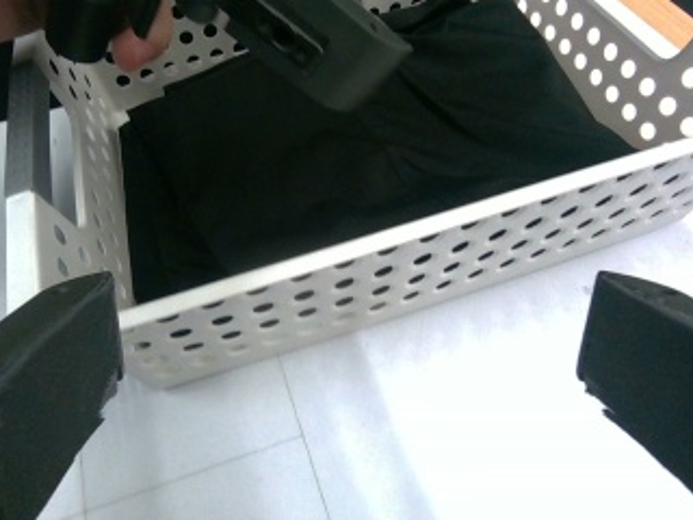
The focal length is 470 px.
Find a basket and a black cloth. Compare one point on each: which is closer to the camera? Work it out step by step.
Basket: pixel (678, 102), depth ≈ 21.5 cm
Black cloth: pixel (265, 176), depth ≈ 25.0 cm
Depths: 21.5 < 25.0
Answer: basket
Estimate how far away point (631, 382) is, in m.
0.081
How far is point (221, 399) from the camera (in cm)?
20.3
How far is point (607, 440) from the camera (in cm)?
18.3
